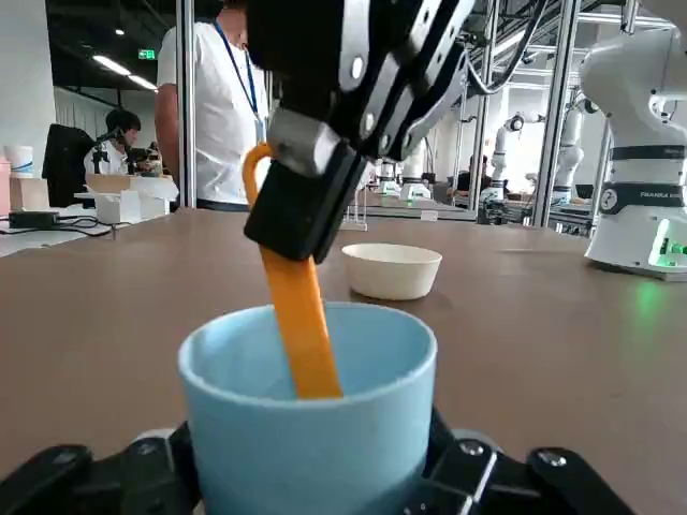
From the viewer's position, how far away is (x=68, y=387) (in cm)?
24.8

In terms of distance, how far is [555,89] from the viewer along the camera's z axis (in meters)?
1.34

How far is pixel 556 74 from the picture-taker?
4.361 feet

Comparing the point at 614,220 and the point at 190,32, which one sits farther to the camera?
the point at 190,32

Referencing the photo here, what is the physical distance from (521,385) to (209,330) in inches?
9.18

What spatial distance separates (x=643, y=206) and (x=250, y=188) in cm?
74.8

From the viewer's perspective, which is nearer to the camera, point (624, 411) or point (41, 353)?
point (624, 411)

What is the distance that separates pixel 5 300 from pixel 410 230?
0.88 metres

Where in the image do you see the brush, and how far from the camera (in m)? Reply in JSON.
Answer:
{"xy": [300, 321], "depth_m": 0.132}

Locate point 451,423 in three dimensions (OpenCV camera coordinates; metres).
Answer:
(0.060, 0.090, 0.234)

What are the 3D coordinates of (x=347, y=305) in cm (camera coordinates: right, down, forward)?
(0.1, 1.5, 15.1)

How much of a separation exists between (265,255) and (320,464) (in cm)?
6.6

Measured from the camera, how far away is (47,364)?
0.28 meters

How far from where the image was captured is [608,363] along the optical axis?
0.33 meters

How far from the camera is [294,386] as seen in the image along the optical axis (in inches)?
5.45

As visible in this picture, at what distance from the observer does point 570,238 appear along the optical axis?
1.13 meters

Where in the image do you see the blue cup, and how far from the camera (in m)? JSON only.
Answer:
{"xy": [311, 424], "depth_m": 0.085}

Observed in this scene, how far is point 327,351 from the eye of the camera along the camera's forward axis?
5.32 inches

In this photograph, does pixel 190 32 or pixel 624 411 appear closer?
pixel 624 411
